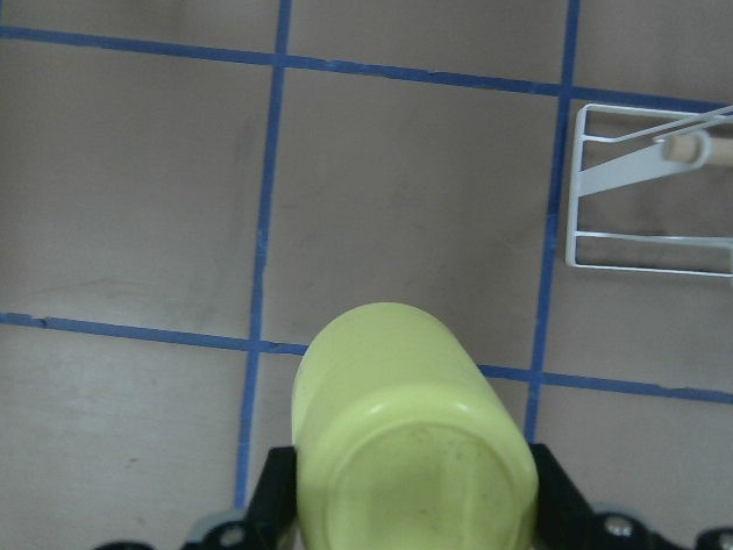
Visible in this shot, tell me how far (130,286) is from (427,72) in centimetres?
30.4

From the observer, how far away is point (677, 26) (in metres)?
0.440

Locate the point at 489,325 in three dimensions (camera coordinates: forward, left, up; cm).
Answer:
(45.1, -10.2, -4.2)

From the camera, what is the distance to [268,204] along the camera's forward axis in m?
0.451

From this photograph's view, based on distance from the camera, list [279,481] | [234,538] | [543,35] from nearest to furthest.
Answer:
[234,538] < [279,481] < [543,35]

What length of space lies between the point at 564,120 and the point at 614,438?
26.9 centimetres

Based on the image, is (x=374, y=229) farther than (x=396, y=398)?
Yes

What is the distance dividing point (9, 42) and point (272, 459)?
476 millimetres

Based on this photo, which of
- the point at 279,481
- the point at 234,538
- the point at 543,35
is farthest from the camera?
the point at 543,35

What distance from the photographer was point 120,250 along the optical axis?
0.454 m

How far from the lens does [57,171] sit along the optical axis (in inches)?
17.80

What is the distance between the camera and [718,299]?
44.7 cm

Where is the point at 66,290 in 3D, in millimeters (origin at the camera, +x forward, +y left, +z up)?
(456, 253, -13)

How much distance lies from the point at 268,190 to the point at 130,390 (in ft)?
0.675

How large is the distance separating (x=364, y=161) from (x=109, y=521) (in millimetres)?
377

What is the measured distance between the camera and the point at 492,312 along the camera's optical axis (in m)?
0.451

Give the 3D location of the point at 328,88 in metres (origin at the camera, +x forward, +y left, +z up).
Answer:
(0.446, 0.031, 0.153)

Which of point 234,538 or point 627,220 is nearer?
point 234,538

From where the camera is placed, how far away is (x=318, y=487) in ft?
0.423

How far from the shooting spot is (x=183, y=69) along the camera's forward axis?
44.7 cm

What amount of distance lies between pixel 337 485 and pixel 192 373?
360 mm

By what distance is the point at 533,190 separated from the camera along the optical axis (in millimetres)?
446

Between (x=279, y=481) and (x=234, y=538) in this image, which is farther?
(x=279, y=481)
